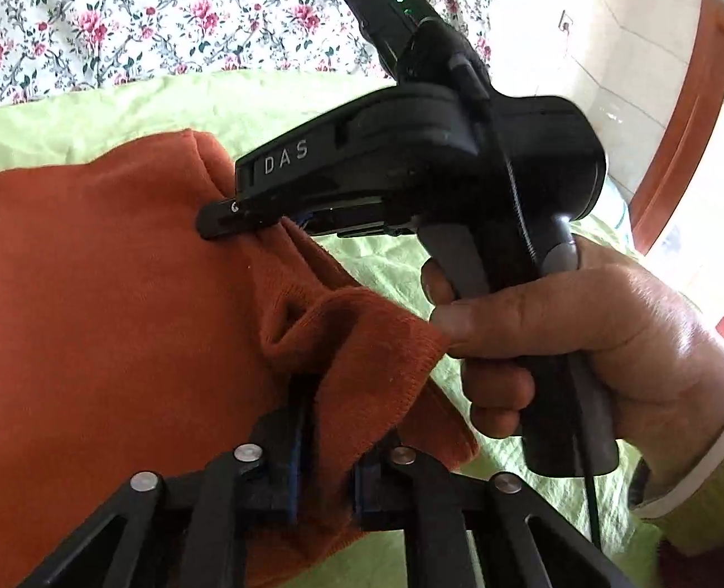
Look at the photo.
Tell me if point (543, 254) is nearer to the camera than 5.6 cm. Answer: No
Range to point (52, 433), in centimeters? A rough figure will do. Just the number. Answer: 8
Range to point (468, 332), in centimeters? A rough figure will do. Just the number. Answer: 11
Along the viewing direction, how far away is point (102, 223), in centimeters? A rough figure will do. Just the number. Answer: 15
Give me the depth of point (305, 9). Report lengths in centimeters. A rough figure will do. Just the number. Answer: 37
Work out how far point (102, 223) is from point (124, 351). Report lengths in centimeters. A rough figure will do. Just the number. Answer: 9
